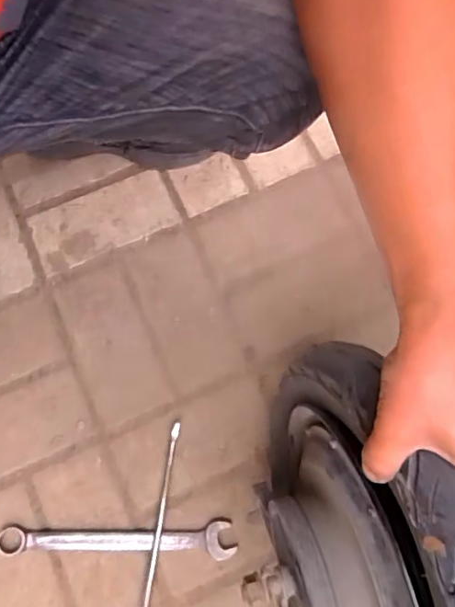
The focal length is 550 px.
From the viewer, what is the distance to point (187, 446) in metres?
0.652

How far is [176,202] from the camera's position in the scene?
718 mm

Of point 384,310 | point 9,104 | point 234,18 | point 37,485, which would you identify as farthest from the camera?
point 384,310

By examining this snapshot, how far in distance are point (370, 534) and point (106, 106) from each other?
0.365 m

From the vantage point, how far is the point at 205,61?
1.168ft

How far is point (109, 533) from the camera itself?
63.6cm

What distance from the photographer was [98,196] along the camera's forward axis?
710mm

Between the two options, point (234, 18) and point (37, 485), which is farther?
point (37, 485)

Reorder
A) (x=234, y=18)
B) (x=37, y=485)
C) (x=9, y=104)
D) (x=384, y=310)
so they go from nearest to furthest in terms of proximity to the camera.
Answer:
(x=234, y=18)
(x=9, y=104)
(x=37, y=485)
(x=384, y=310)

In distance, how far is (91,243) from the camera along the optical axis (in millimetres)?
697

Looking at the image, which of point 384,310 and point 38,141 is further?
point 384,310

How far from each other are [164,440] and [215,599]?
0.176 metres

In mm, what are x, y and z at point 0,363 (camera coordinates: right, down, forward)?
(-278, 73, 666)

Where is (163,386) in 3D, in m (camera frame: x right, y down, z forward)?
(-0.078, 0.099, 0.667)

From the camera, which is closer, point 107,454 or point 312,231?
point 107,454

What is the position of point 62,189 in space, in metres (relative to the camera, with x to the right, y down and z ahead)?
(-0.220, -0.152, 0.715)

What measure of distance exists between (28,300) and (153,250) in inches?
6.60

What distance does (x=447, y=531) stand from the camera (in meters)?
0.333

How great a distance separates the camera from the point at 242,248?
711mm

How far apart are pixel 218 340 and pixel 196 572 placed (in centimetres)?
25.9

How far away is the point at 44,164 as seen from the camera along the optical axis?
2.307 ft

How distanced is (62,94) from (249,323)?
1.233 feet

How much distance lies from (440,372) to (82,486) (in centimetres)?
47.2
